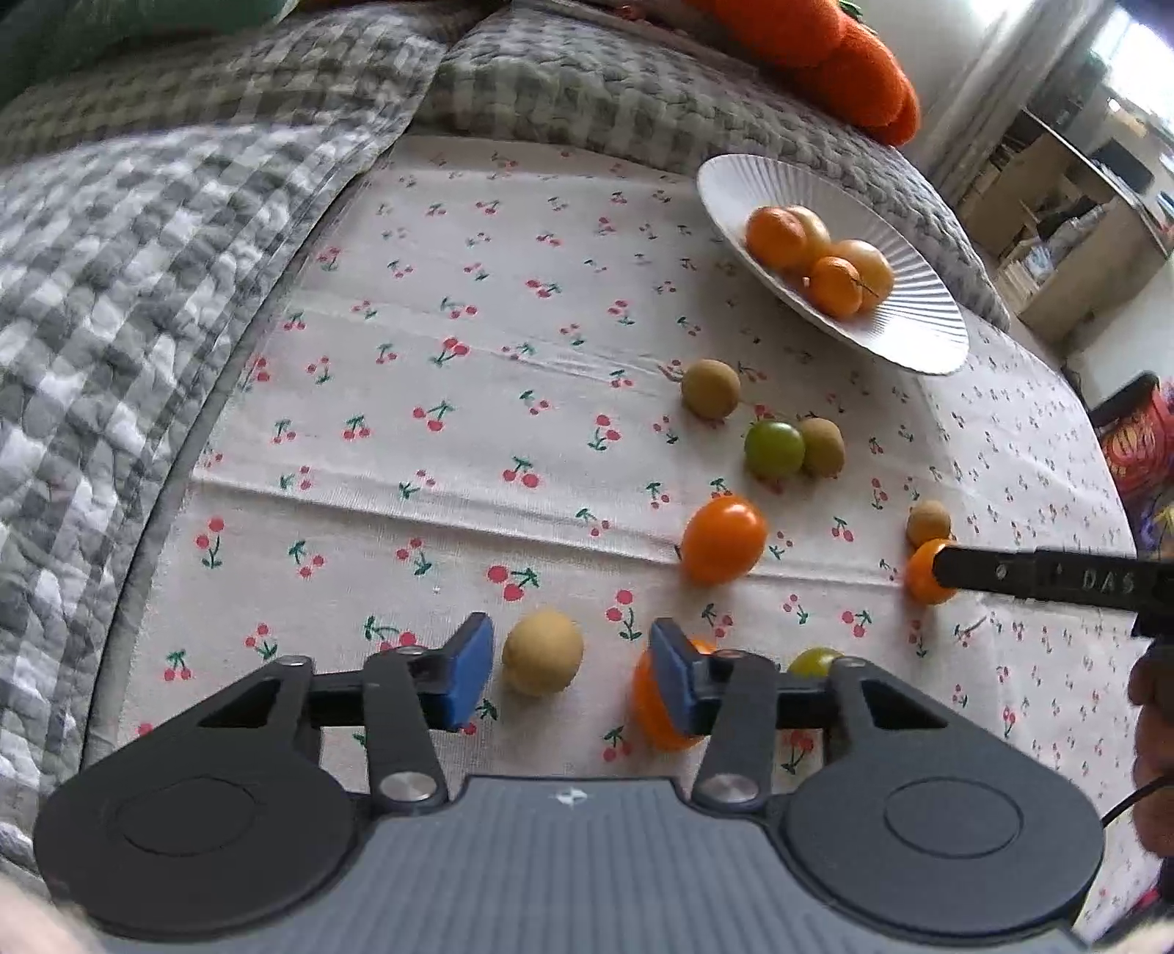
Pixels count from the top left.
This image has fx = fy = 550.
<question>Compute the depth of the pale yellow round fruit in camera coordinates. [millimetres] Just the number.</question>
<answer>161</answer>
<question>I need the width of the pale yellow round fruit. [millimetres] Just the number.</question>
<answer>25</answer>
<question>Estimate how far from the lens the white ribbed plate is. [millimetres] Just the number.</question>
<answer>287</answer>
